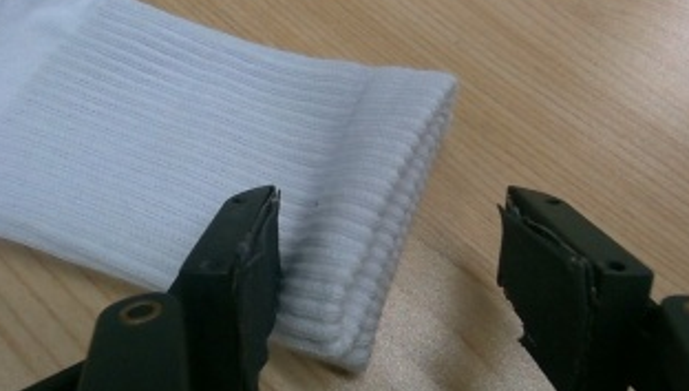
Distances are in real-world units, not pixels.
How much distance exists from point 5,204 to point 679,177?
174mm

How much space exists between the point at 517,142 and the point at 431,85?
0.037m

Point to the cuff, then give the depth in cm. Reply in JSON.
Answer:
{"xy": [369, 206], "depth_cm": 10.3}

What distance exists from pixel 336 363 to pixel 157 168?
0.207 ft

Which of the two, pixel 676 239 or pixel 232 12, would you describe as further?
pixel 232 12

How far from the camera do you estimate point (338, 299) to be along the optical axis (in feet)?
0.319

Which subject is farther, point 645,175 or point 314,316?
point 645,175

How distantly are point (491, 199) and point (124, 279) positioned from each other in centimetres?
9.1

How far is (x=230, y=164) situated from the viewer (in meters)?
0.120

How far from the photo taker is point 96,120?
123 mm

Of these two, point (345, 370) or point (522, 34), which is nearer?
point (345, 370)

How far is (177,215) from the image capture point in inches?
4.38

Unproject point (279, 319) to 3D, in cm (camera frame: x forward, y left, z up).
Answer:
(8.9, 1.2, -2.3)

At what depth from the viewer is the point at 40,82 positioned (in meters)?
0.126

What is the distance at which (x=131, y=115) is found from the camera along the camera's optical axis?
124mm

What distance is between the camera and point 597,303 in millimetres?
67

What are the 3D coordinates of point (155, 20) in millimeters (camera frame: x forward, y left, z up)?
(134, 52, 49)

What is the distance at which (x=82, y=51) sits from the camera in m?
0.129
